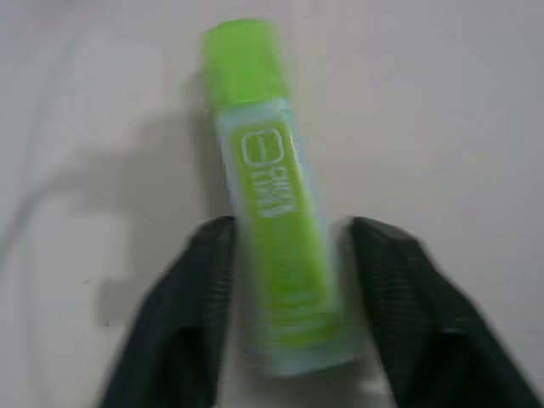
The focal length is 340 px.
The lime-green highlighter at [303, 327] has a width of 22 millimeters.
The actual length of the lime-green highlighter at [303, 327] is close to 105 millimeters.
